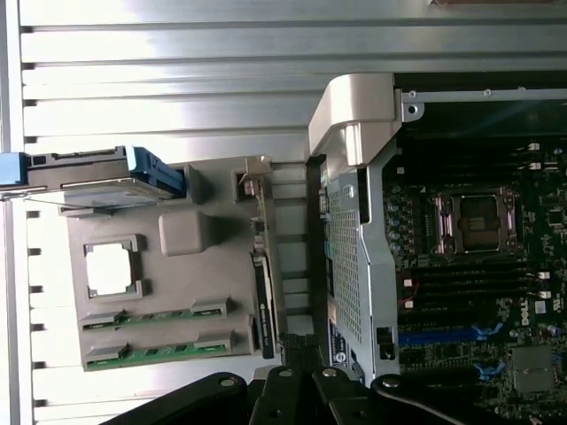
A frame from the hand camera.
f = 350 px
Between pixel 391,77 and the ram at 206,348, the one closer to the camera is pixel 391,77.
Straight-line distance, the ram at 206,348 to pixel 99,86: 0.302 meters.
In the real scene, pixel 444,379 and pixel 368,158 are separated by 0.282 meters, point to point.
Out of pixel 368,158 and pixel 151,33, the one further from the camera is pixel 151,33.
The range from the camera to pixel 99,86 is 0.376 meters.
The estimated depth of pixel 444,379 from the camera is 0.366 meters.
